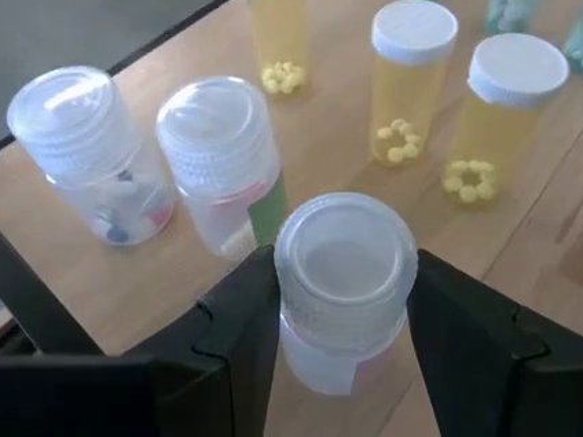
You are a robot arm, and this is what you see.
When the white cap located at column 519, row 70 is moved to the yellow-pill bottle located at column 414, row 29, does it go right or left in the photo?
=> left
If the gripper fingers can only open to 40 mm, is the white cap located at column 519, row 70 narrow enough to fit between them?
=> Yes.
